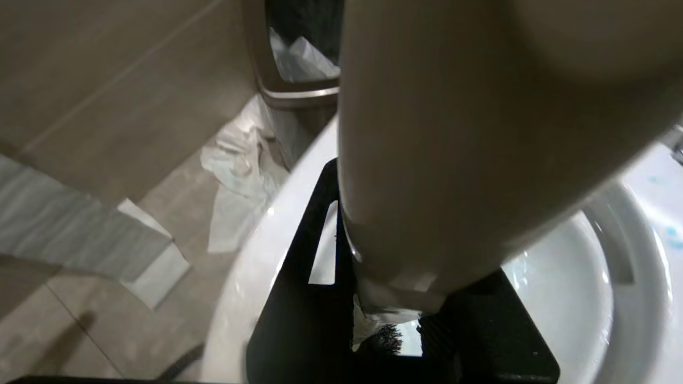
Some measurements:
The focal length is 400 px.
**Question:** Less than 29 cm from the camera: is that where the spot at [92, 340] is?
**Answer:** no

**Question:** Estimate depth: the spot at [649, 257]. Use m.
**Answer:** 0.334

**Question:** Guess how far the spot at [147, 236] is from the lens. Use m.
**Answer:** 0.680

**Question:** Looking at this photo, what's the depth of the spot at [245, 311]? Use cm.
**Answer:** 30.3

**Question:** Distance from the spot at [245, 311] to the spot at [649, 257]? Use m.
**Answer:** 0.343

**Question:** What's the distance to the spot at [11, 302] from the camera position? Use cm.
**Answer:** 70.2

